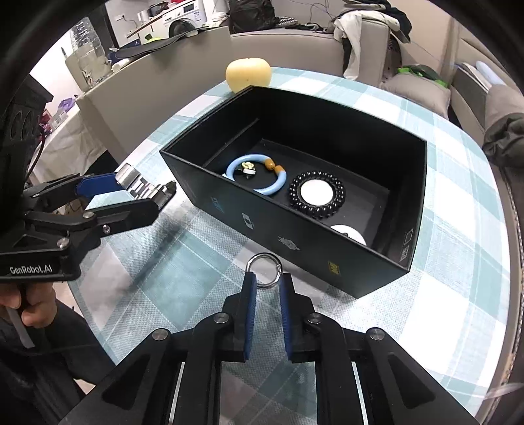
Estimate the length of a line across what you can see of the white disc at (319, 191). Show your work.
Actual span ≈ 3.1 cm
Edge pixels: (300, 194), (333, 190)
Apparent span = sqrt((333 - 300)^2 + (194 - 190)^2) = 33 px
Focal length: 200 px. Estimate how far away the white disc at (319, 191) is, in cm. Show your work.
Distance from the camera = focal length * actual span / apparent span = 200 * 3.1 / 33 = 18.8 cm
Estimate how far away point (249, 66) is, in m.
0.235
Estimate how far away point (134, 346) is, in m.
0.125
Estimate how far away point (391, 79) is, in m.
0.868
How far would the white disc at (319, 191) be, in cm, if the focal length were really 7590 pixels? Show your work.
Distance from the camera = focal length * actual span / apparent span = 7590 * 3.1 / 33 = 713.0 cm
